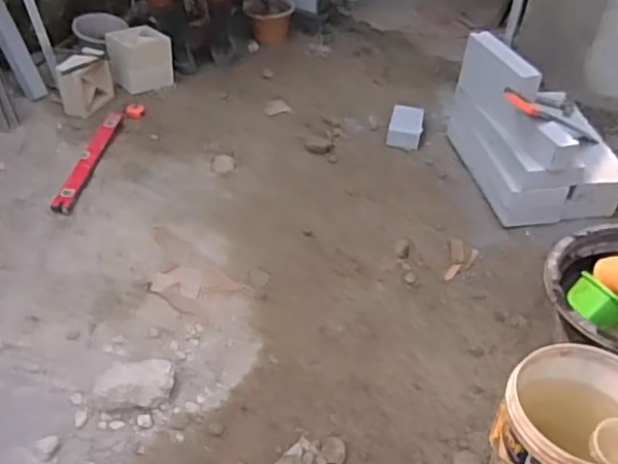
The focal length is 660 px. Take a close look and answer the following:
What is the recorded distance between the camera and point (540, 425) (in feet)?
4.488

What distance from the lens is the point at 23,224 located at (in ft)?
6.831

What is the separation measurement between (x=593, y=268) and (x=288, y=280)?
83.4 cm

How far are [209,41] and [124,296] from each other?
1358mm

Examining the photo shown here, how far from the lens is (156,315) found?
1854mm

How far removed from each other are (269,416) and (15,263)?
0.946 meters

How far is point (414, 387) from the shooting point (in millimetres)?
1724

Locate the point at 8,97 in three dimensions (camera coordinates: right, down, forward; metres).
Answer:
(-1.082, -0.475, 2.374)

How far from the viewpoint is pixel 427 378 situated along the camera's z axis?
1.730 m

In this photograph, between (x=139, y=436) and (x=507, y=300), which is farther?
(x=507, y=300)

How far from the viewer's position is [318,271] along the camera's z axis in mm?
1962

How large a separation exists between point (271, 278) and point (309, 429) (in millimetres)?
468

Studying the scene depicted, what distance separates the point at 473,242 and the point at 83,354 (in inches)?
48.06

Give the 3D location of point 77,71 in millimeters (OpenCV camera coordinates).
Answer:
(-848, -577, 2426)

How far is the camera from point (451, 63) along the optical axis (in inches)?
111.37

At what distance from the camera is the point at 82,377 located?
1.727 meters

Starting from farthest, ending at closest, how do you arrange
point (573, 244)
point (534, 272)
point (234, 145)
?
point (234, 145), point (534, 272), point (573, 244)

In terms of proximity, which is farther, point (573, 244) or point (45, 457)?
point (573, 244)

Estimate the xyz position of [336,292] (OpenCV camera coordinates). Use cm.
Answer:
(8.2, 18.9, 196.6)

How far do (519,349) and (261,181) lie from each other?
1.010 meters

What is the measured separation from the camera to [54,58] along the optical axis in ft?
8.285

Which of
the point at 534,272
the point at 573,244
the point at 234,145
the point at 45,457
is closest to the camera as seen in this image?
the point at 45,457
